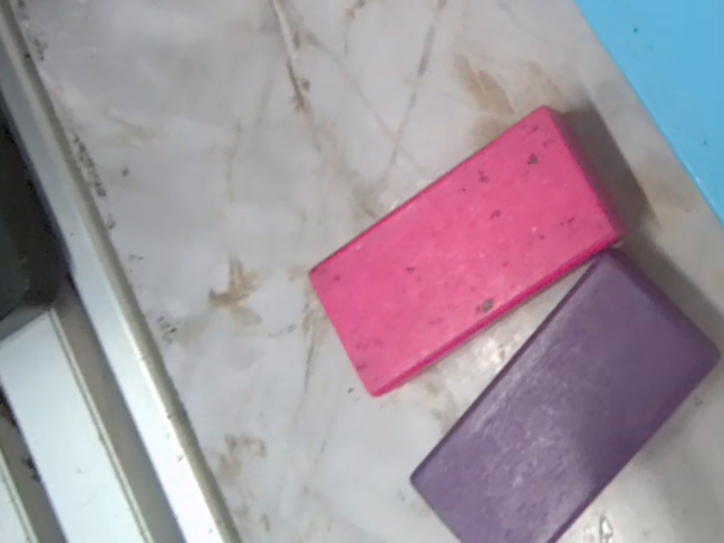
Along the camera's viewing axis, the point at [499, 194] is fifteen centimetres out.
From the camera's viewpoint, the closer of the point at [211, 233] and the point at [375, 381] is the point at [375, 381].
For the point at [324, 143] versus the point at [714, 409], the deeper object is the point at [324, 143].
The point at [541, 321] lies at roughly sixteen centimetres from the camera.
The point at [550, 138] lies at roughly fourteen centimetres from the camera.
